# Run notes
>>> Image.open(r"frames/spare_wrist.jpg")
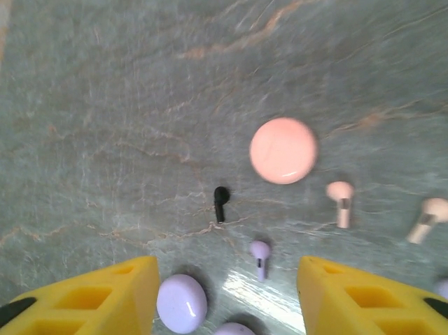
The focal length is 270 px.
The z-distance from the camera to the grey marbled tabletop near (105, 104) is 317 mm.
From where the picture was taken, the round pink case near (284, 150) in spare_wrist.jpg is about 198 mm away.
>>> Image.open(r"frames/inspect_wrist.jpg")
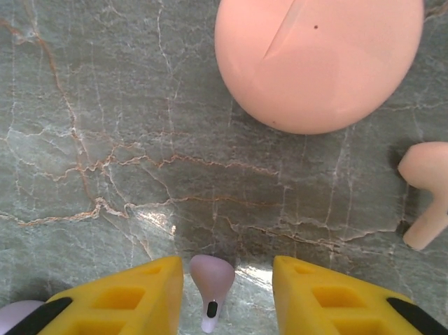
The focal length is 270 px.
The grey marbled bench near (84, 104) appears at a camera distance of 98 mm.
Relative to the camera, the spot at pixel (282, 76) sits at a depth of 66 mm.
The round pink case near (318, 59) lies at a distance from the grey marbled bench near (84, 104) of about 81 mm.
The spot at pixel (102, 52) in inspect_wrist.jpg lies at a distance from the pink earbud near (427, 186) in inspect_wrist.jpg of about 109 mm.
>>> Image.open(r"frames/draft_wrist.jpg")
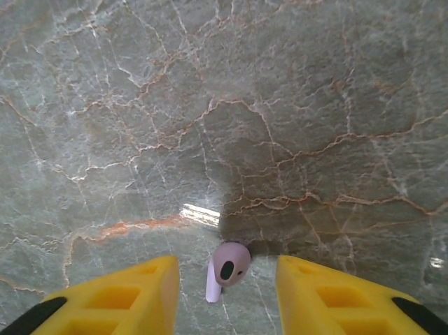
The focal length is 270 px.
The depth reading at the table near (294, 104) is 83 mm.
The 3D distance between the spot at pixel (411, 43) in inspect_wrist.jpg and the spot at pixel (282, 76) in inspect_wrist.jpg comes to 30 mm.
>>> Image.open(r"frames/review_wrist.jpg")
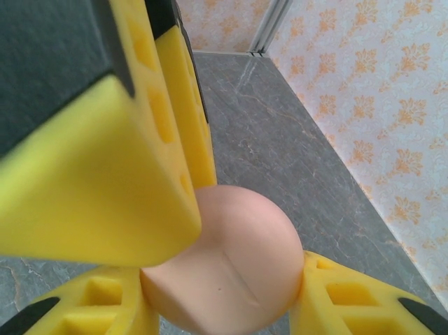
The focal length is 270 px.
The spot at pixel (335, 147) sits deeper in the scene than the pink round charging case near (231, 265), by 576 mm.
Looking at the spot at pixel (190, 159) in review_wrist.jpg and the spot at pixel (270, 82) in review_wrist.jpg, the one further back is the spot at pixel (270, 82) in review_wrist.jpg.
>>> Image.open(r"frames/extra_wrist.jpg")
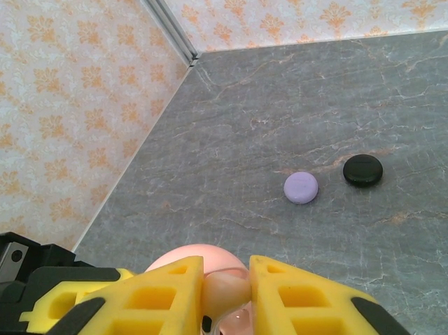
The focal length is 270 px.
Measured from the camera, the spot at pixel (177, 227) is 483 mm away.
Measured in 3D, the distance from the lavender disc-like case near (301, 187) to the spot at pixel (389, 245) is 128 mm.
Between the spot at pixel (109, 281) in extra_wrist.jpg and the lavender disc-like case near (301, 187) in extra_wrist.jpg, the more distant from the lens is the lavender disc-like case near (301, 187) in extra_wrist.jpg.
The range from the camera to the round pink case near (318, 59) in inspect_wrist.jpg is 64 mm.
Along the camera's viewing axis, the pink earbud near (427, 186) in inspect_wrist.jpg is 75 mm out.
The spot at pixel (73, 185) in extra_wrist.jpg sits 635 mm from the camera.
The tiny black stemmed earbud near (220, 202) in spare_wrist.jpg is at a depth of 232 mm.
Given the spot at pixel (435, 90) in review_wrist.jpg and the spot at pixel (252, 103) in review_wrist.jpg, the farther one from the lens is the spot at pixel (252, 103) in review_wrist.jpg.
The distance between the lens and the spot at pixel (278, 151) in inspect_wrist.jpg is 89 mm.
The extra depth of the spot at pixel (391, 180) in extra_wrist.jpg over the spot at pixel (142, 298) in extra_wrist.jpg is 290 mm.
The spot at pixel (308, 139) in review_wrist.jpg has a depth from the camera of 609 mm.
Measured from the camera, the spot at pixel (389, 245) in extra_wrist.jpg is 324 mm away.
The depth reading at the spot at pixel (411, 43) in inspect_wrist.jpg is 61 mm.
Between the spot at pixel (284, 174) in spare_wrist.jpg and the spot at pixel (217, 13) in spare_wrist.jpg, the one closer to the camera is the spot at pixel (284, 174) in spare_wrist.jpg.
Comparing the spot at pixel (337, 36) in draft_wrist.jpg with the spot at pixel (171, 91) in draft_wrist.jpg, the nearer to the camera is the spot at pixel (337, 36) in draft_wrist.jpg.
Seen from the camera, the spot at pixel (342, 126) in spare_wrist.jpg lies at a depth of 198 mm.
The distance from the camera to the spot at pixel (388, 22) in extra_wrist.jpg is 500 mm.
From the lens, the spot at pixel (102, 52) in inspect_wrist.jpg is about 93 mm away.
